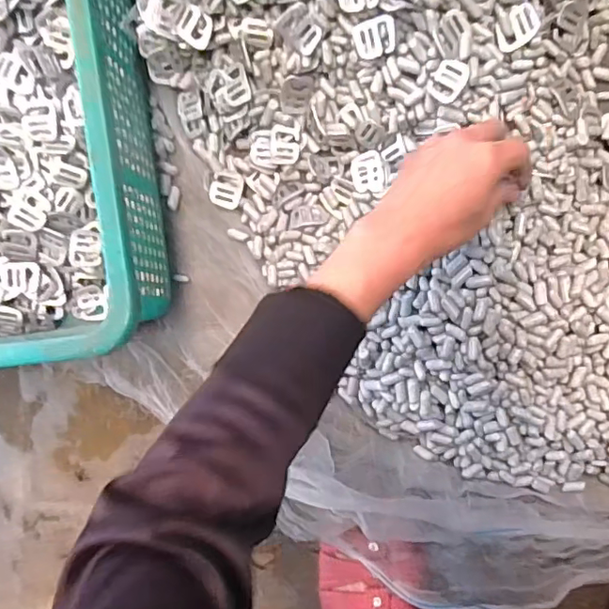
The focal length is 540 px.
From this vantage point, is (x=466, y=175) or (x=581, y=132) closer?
(x=466, y=175)

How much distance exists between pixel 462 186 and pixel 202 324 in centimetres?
28.3

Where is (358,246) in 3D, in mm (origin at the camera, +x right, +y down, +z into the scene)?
(35, -34, 333)

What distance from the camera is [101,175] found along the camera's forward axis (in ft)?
1.363

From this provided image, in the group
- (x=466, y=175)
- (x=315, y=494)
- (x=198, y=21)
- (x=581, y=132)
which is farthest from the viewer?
(x=198, y=21)

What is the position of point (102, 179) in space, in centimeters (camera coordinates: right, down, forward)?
(-13.7, -8.5, 41.5)

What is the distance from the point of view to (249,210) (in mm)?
514

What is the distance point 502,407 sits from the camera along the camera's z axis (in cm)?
42.5

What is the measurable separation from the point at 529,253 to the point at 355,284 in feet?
0.599

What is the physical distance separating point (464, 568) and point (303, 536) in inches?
5.22

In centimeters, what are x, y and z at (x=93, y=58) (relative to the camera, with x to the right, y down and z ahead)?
(-14.3, -17.0, 42.5)

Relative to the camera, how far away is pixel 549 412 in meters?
0.412

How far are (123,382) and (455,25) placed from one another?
416mm

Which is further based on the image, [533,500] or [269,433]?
[533,500]

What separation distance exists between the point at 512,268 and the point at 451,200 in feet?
0.336

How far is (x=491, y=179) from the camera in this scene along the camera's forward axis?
1.123 ft

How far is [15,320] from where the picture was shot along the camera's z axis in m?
0.541

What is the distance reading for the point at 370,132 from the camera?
0.473 metres

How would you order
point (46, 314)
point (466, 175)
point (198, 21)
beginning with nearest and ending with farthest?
point (466, 175) → point (198, 21) → point (46, 314)

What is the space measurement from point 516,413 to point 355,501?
0.150 meters

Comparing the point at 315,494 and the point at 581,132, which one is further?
the point at 581,132

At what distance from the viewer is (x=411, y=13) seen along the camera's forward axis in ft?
1.383

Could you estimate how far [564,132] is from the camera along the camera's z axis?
43.6 cm
